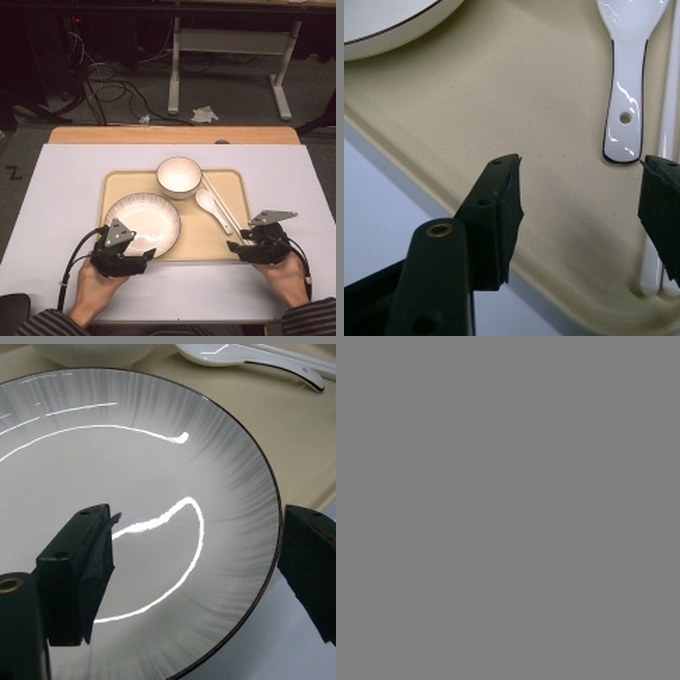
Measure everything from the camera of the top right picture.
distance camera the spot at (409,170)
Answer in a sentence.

The depth of the spot at (409,170) is 202mm.

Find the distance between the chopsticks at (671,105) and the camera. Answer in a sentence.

The scene depth at the chopsticks at (671,105) is 184mm.

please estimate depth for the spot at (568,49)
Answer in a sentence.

From the viewpoint of this photo, the spot at (568,49) is 216mm away.

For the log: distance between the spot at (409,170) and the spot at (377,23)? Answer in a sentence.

In the real scene, the spot at (409,170) and the spot at (377,23) are separated by 117mm, point to point.

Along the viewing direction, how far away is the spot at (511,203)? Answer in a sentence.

In this image, the depth of the spot at (511,203) is roughly 88mm.

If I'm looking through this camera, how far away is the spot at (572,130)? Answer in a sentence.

The spot at (572,130) appears at a camera distance of 198mm.

